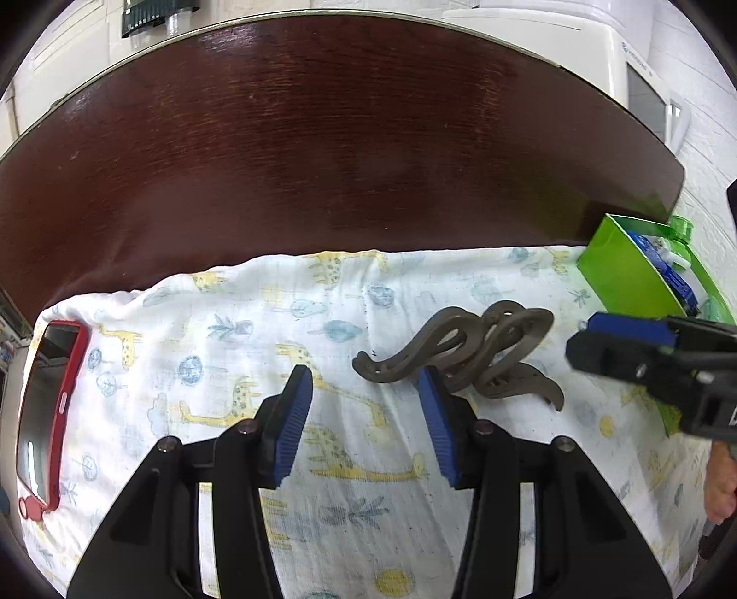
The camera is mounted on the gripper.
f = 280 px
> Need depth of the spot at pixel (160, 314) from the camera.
15.0 cm
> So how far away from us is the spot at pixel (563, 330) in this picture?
18.3 cm
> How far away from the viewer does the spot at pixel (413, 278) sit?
19.6 cm
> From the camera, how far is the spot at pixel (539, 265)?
21.3 cm
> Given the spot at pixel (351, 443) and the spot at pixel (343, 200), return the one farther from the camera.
the spot at pixel (343, 200)
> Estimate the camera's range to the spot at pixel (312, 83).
9.9 cm
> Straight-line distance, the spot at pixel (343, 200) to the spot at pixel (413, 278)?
7.6 cm
